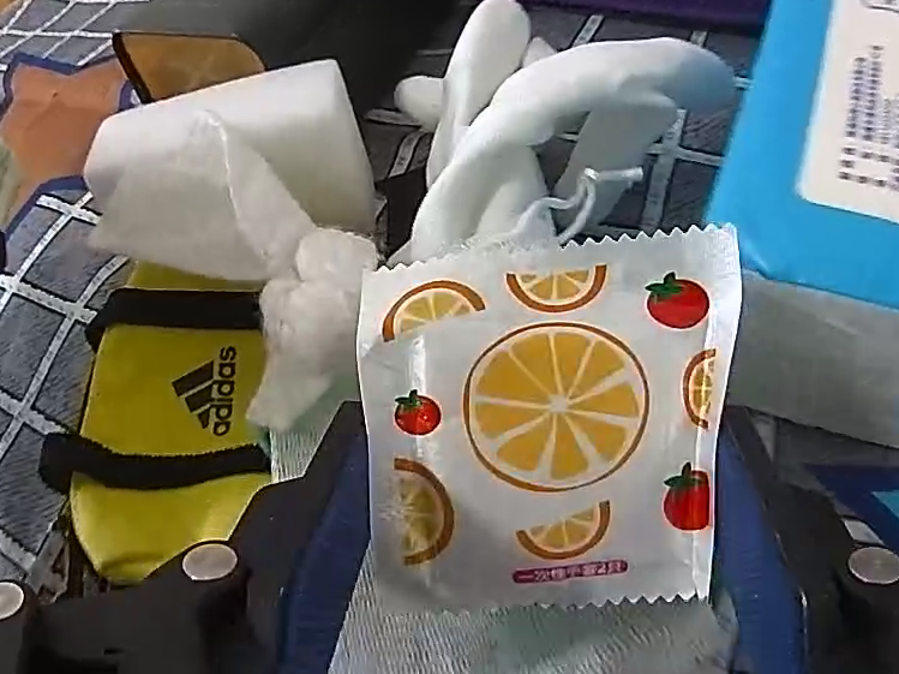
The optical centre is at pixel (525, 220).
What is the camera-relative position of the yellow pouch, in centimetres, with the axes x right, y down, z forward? -9.9, 4.1, 17.2
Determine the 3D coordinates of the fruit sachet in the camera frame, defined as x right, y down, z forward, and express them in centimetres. 0.0, 2.5, 11.2
